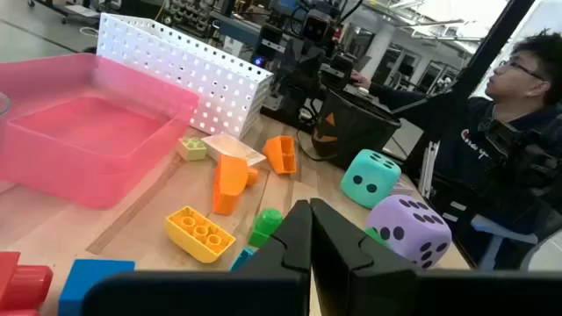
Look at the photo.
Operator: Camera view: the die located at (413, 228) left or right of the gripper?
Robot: right
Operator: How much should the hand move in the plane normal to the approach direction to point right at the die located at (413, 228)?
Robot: 14.6 cm to the right, 13.9 cm down
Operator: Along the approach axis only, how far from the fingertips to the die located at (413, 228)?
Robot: 19.8 cm
